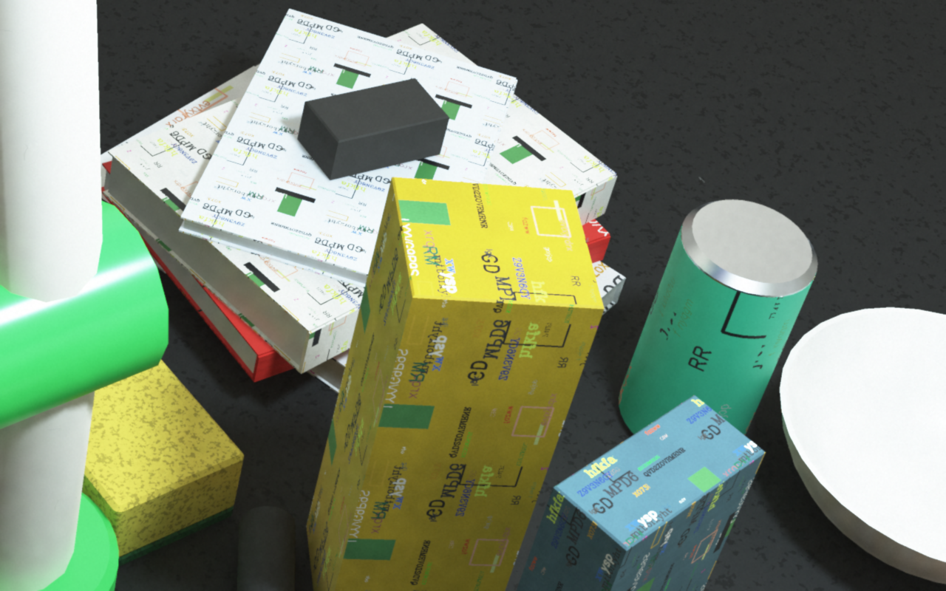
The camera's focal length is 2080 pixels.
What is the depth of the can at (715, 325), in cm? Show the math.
Actual span ≈ 6.5 cm
Edge pixels: (652, 302), (781, 350)
Span in pixels = √((781 - 652)² + (350 - 302)²) = 138 px
Distance from the camera = focal length × actual span / span in pixels = 2080 × 6.5 / 138 = 98.0 cm
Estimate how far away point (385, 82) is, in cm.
107.9
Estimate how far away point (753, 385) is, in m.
0.99
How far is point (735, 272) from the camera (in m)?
0.95
